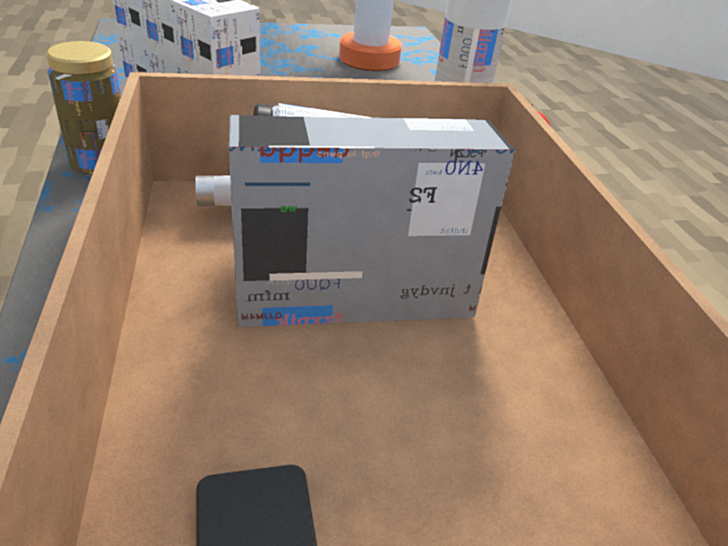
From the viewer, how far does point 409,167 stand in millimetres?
441

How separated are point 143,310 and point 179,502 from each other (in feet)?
0.606

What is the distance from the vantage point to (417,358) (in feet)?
1.620

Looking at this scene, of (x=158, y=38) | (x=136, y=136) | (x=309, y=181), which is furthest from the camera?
(x=158, y=38)

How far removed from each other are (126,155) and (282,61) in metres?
0.545

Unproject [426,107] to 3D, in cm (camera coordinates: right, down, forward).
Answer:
(6.8, -18.0, 66.9)

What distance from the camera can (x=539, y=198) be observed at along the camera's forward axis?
60.1 cm

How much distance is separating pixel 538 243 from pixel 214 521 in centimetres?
39.8

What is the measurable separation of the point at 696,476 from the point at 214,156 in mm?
529

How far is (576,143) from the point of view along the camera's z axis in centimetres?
252.6

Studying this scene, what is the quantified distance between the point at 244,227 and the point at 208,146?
0.808ft

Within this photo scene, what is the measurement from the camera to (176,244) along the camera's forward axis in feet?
1.919

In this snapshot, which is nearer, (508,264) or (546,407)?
(546,407)

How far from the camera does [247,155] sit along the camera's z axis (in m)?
0.415

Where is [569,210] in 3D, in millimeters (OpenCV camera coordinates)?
(182, -55, 545)

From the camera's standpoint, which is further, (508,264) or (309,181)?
(508,264)

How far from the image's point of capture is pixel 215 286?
542 millimetres

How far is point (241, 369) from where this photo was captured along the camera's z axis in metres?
0.467

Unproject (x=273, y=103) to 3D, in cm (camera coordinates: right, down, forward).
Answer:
(-9.4, -17.6, 63.8)

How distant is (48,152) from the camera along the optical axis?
81.73 inches

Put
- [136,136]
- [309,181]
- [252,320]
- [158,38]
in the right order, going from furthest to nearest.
[158,38] → [136,136] → [252,320] → [309,181]

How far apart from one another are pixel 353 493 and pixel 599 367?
238mm

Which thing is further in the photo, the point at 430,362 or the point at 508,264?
the point at 508,264
